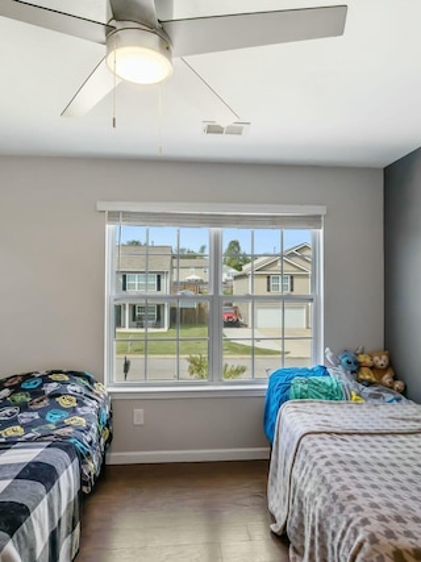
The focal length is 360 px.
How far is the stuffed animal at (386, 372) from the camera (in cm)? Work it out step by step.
Edges: (377, 350), (398, 392)
Physical size: about 37.2 cm
Apparent size = sqrt((398 - 377)^2 + (392 - 350)^2) = 47 px
Depth = focal length * physical size / apparent size = 360 * 37.2 / 47 = 284.9 cm
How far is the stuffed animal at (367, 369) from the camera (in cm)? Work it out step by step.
Edges: (363, 351), (368, 383)
Physical size: about 24.7 cm
Apparent size = sqrt((368 - 363)^2 + (383 - 351)^2) = 32 px
Depth = focal length * physical size / apparent size = 360 * 24.7 / 32 = 277.9 cm
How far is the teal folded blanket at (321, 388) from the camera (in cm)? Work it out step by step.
Edges: (289, 388), (344, 389)
Physical size: about 37.9 cm
Apparent size = sqrt((344 - 289)^2 + (389 - 388)^2) = 55 px
Depth = focal length * physical size / apparent size = 360 * 37.9 / 55 = 248.1 cm
